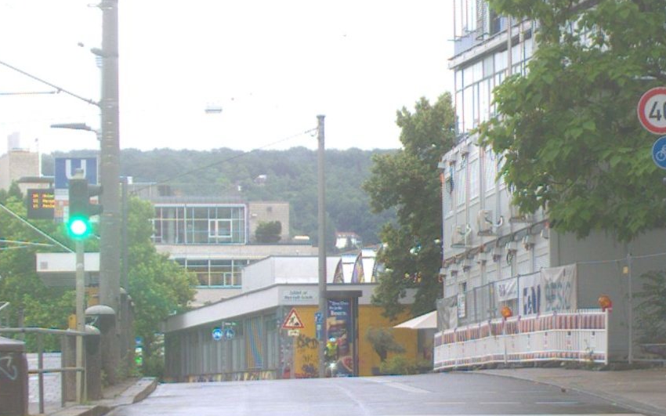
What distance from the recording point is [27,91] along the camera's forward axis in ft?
149

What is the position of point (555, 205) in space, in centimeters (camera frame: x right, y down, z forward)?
(428, -5, 5161)

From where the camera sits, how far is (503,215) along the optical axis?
61.2m

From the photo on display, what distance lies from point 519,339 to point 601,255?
21.3 ft

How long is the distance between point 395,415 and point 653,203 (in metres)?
19.5

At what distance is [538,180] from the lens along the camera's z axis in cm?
5211

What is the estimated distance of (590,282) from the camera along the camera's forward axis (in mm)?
52292

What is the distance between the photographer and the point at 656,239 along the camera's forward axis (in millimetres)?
54575

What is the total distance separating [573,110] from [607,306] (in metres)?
3.74

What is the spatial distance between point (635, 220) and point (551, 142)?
2.71 metres

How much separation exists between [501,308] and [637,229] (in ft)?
35.8

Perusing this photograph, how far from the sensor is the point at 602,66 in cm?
4958

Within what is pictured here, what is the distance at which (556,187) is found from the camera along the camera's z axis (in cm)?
5143

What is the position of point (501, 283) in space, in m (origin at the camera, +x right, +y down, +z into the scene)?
(4.10, 1.83, 64.93)

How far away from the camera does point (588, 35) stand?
53.5 meters

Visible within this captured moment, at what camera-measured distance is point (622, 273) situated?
179 feet

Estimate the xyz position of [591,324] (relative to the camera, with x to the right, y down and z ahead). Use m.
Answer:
(4.95, 2.22, 51.38)

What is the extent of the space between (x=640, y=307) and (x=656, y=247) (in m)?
1.25
